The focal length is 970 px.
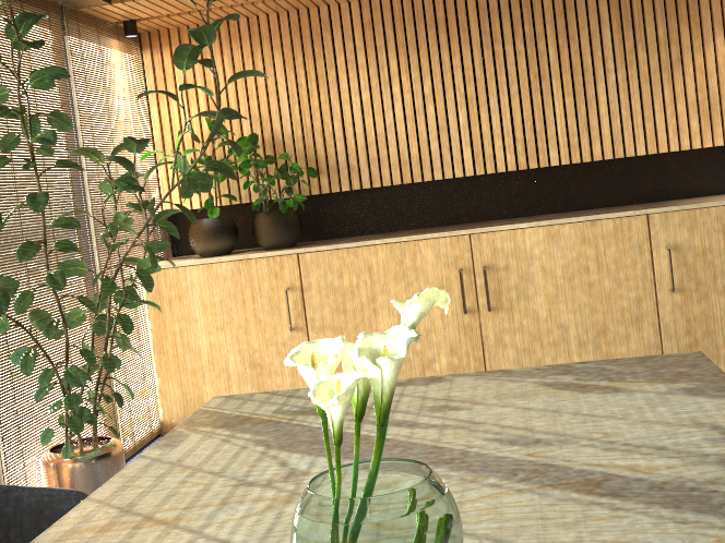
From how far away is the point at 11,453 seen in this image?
5130mm

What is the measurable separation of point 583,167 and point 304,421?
4.80m

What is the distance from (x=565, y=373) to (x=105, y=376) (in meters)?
2.97

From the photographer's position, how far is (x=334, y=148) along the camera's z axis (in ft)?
24.4

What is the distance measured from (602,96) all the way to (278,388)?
321cm

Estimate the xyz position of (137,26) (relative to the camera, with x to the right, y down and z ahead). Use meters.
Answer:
(-1.72, -1.87, 7.34)

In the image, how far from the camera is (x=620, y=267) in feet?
21.8

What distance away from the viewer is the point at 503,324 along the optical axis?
679 centimetres

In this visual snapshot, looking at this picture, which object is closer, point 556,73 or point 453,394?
point 453,394

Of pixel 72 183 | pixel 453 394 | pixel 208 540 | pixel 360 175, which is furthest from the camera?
pixel 360 175

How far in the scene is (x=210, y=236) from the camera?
7.15m

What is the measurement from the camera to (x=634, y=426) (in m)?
2.62

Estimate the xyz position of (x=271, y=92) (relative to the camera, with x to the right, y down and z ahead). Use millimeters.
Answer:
(-706, -1391, 7460)

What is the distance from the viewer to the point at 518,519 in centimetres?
205

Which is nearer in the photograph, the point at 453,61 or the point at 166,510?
the point at 166,510

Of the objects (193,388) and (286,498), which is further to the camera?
(193,388)

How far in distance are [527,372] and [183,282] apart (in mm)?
4090

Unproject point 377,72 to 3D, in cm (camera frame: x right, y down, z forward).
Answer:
(11, -152, 733)

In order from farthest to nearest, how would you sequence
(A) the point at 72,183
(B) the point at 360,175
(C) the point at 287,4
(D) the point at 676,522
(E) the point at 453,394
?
(B) the point at 360,175, (C) the point at 287,4, (A) the point at 72,183, (E) the point at 453,394, (D) the point at 676,522

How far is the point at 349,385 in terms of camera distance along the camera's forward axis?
1552 millimetres

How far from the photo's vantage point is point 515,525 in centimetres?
202

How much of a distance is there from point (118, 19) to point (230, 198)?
1.56m

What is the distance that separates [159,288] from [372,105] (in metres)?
2.16
